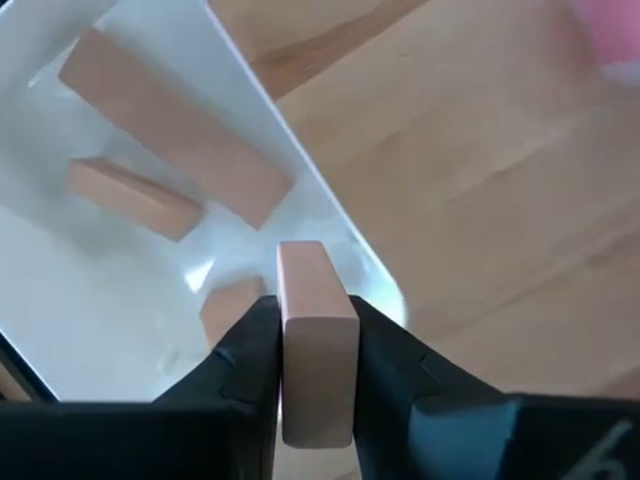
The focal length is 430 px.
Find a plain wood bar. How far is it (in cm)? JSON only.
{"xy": [312, 335], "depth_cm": 8.0}
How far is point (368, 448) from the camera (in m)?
0.077
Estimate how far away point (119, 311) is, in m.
0.241
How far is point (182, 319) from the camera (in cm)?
24.8
